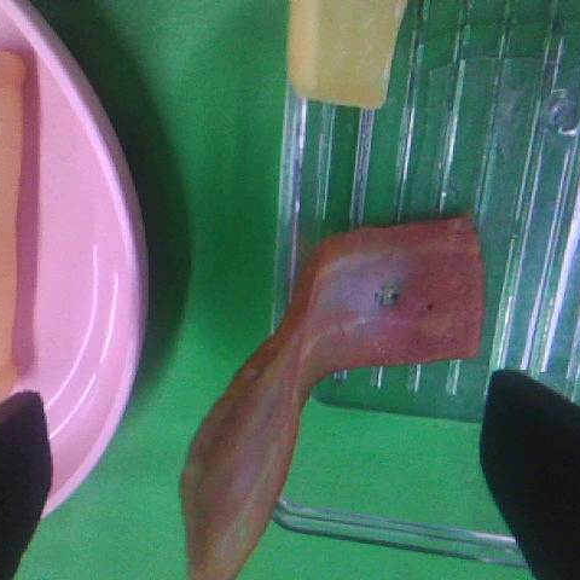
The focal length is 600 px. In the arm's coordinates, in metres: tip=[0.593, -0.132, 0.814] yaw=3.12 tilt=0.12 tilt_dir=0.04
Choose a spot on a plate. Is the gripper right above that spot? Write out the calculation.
Plate: at (80, 323)
Spot straight below the gripper: (254, 424)
Error right in the picture ~ -0.062 m
Error up in the picture ~ -0.014 m (measured in the arm's xy plane; from this camera angle, the point appears above the landing spot)
Picture right, in the arm's axes = (cos(yaw), sin(yaw)) = (cos(3.12), sin(3.12)) = (-1.000, 0.022)
Picture up, in the arm's axes = (-sin(yaw), cos(yaw)) = (-0.022, -1.000)
Move = error right * picture right + error up * picture up = -0.062 * (-1.000, 0.022) + (-0.014) * (-0.022, -1.000) = (0.062, 0.013) m
Target = tip + move = (0.593, -0.132) + (0.062, 0.013) = (0.655, -0.119) m
Distance to move = sqrt(0.062**2 + 0.013**2) = 0.063 m
Lined up (within 0.02 m)? 0.063 >= 0.02, so no
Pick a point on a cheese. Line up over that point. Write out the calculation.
Cheese: at (341, 41)
Spot straight below the gripper: (254, 424)
Error right in the picture ~ 0.013 m
Error up in the picture ~ 0.071 m
Picture right, in the arm's axes = (cos(yaw), sin(yaw)) = (cos(3.12), sin(3.12)) = (-1.000, 0.022)
Picture up, in the arm's axes = (-sin(yaw), cos(yaw)) = (-0.022, -1.000)
Move = error right * picture right + error up * picture up = 0.013 * (-1.000, 0.022) + 0.071 * (-0.022, -1.000) = (-0.015, -0.071) m
Target = tip + move = (0.593, -0.132) + (-0.015, -0.071) = (0.578, -0.203) m
Distance to move = sqrt((-0.015)**2 + (-0.071)**2) = 0.073 m
Lined up already (within 0.02 m)? 0.073 >= 0.02, so no
